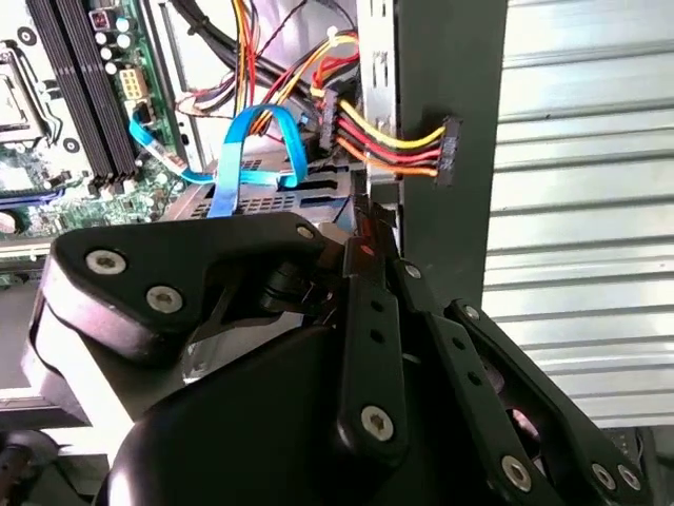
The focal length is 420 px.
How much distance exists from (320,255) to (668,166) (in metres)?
0.361

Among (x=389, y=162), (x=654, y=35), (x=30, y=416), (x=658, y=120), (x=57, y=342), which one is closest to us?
(x=57, y=342)

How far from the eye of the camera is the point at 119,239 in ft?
0.254

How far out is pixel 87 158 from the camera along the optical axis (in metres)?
0.315

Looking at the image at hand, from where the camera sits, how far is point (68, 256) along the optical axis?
0.225 ft

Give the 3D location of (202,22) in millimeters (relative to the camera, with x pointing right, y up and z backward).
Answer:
(-76, 130, -236)

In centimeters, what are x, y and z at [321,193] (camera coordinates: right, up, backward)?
(-0.8, 3.3, -24.4)

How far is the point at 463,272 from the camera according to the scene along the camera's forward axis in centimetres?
18.5

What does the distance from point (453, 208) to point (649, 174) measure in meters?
0.276

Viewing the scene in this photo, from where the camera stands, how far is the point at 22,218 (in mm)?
348

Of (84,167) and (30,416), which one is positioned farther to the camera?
(84,167)

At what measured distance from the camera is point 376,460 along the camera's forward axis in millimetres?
59

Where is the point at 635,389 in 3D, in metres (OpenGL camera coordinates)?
(0.335, -0.155, -0.460)

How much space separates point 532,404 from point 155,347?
85 millimetres

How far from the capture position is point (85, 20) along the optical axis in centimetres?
27.0

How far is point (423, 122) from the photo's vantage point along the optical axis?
6.07 inches

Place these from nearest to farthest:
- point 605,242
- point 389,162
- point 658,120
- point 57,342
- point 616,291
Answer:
point 57,342 → point 389,162 → point 658,120 → point 605,242 → point 616,291

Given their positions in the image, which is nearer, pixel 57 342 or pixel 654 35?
pixel 57 342

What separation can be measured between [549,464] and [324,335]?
0.056 m

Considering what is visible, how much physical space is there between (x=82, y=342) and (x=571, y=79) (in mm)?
352

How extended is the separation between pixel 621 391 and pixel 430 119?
46.9cm

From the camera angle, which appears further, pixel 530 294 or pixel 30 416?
pixel 530 294

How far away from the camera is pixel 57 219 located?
0.345 meters
